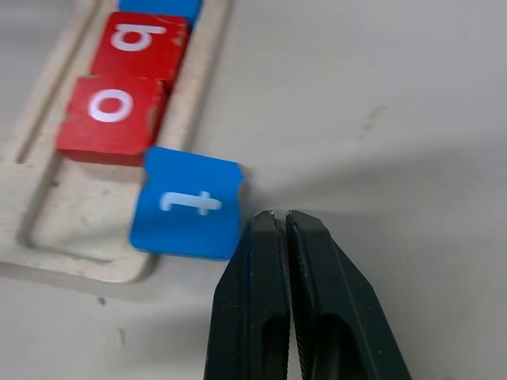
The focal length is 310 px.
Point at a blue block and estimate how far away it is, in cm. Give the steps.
Position in the image: (188, 215)
Edges: (139, 196), (242, 217)
Apparent size = √((242 − 139)² + (217 − 196)²) = 105 px
Real size ≈ 3.2 cm
Distance = focal length × real size / apparent size = 310 × 3.2 / 105 = 9.4 cm
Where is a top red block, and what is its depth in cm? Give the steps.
Position in the image: (141, 45)
Edges: (102, 39), (183, 53)
Apparent size = √((183 − 102)² + (53 − 39)²) = 82 px
Real size ≈ 3.1 cm
Distance = focal length × real size / apparent size = 310 × 3.1 / 82 = 11.7 cm
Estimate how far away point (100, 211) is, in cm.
10.5
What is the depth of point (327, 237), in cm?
7.7
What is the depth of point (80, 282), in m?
0.098
